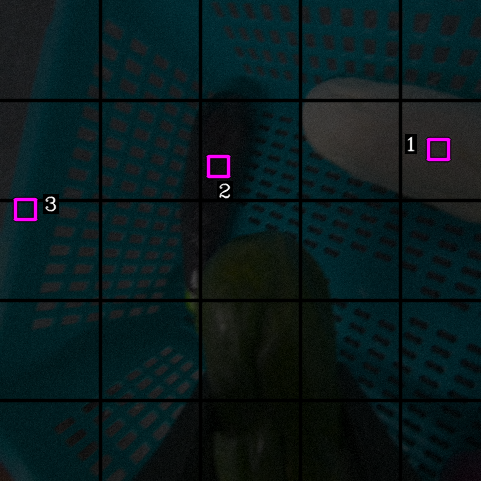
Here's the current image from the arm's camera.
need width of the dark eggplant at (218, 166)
Around 1.4 inches.
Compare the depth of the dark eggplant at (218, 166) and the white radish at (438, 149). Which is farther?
The dark eggplant.
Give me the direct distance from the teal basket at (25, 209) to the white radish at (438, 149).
Around 7.8 inches.
